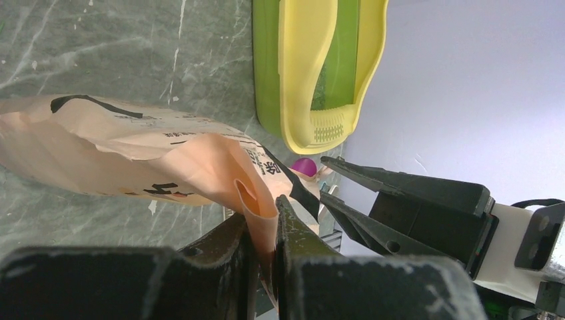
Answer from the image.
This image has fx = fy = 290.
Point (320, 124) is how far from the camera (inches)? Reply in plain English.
Point (320, 124) lies at roughly 20.4 inches from the camera.
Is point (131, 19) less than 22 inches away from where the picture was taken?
yes
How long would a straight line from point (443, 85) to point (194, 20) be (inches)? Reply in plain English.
A straight line from point (443, 85) to point (194, 20) would be 27.1 inches long.
